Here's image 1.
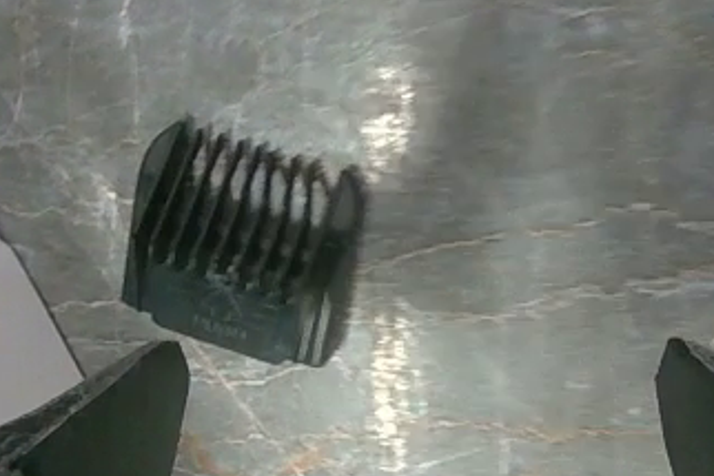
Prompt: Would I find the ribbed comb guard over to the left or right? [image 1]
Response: left

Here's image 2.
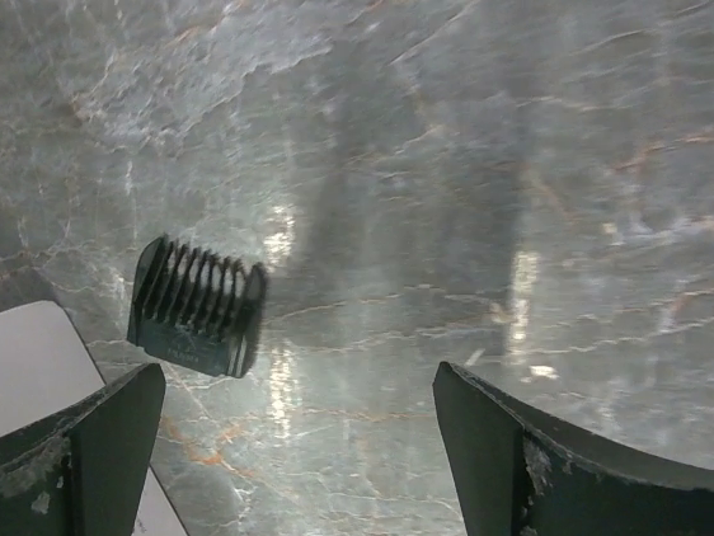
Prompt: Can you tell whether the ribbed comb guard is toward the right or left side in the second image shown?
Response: left

